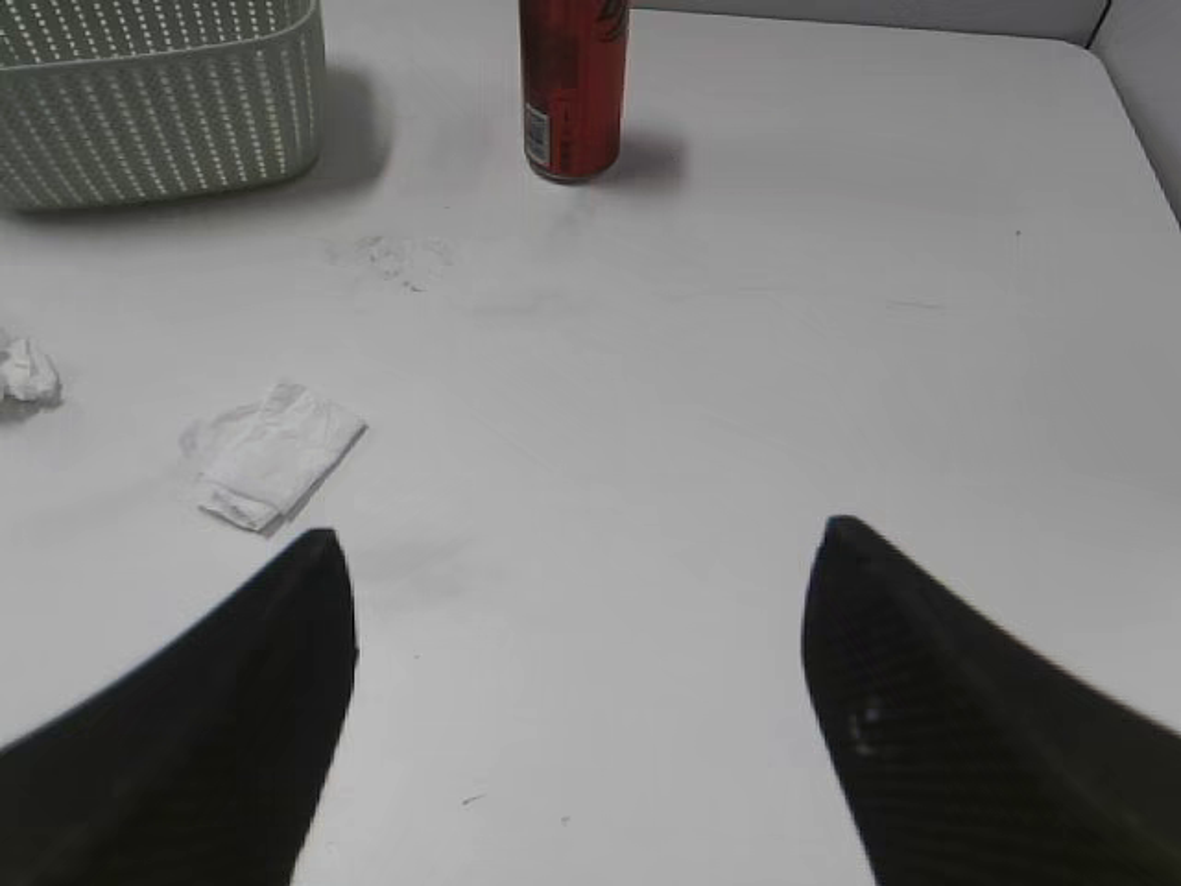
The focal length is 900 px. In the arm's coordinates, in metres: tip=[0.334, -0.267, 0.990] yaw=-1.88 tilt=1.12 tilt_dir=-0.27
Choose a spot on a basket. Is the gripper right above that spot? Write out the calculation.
Basket: at (168, 102)
Spot straight below the gripper: below the image
Gap right in the image ≈ -0.199 m
Gap up in the image ≈ 0.333 m
Image right, in the arm's axes = (cos(yaw), sin(yaw)) = (cos(-1.88), sin(-1.88)) = (-0.304, -0.953)
Image up, in the arm's axes = (-sin(yaw), cos(yaw)) = (0.953, -0.304)
Move = gap right × image right + gap up × image up = -0.199 × (-0.304, -0.953) + 0.333 × (0.953, -0.304) = (0.378, 0.088) m
Goal = tip + move = (0.334, -0.267) + (0.378, 0.088) = (0.712, -0.179) m
Distance to move = √(0.378² + 0.088²) = 0.388 m
Lined up (within 0.02 m)? 0.388 ≥ 0.02, so no
